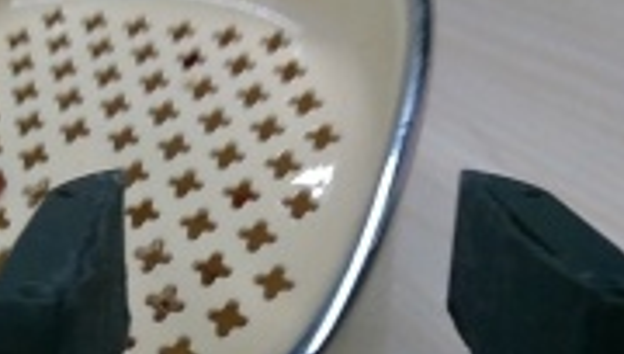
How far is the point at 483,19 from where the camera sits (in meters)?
0.338

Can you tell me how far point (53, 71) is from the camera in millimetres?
190

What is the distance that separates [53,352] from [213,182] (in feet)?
0.327

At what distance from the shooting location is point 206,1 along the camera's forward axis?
0.198 m

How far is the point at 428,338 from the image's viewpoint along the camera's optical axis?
24.5 centimetres

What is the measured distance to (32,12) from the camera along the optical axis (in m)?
0.202

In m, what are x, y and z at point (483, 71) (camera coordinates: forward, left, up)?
(0.318, -0.069, 0.043)

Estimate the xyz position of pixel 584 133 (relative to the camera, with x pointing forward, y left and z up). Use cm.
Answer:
(29.5, -10.0, 1.6)

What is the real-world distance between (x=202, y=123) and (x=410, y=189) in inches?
4.87

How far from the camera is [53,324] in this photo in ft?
0.224

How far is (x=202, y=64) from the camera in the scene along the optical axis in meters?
0.187

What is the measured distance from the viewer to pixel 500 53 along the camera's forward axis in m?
0.324

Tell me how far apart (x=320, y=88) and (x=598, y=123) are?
15.9cm

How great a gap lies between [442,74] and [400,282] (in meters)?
0.101

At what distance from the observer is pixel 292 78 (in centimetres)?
18.3

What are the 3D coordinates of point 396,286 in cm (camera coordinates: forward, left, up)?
(25.8, -2.7, -3.7)
